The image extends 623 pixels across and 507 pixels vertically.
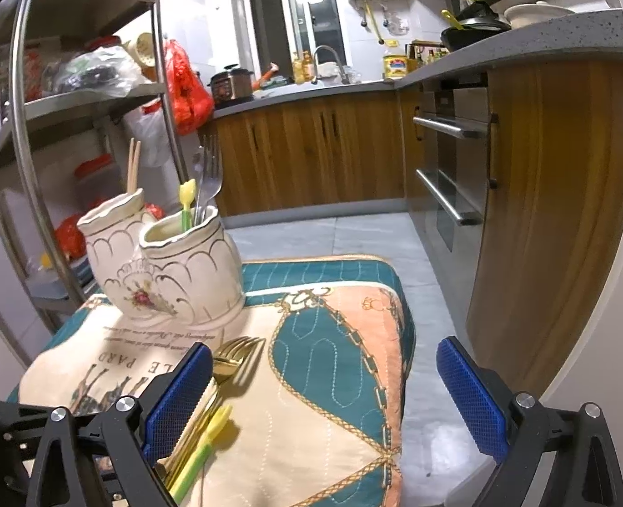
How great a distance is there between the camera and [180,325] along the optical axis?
260 millimetres

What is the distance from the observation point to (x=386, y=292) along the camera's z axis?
0.839 ft

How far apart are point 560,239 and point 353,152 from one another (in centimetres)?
136.2

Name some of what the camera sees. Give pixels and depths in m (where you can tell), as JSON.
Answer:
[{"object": "small quilted table", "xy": [339, 355], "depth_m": 0.198}, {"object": "metal shelf rack", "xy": [53, 114]}, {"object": "gold fork", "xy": [234, 355], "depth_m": 0.214}]

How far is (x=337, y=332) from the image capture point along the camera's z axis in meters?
0.219

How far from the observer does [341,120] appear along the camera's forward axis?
55.89 inches

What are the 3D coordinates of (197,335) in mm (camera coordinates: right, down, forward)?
(-110, 77, 244)

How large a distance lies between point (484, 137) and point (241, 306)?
54.4 cm

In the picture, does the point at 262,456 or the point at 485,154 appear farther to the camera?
the point at 485,154

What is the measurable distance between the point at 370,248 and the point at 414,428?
91.9 centimetres

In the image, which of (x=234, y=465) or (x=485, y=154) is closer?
(x=234, y=465)

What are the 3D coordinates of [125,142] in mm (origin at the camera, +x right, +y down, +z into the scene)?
(-795, -477, 931)

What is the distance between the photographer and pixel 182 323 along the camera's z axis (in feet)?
0.789

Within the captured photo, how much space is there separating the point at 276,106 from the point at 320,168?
0.449 metres

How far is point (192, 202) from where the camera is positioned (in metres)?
0.262

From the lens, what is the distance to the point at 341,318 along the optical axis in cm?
23.3

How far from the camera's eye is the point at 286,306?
26.3 centimetres

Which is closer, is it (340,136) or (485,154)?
(485,154)
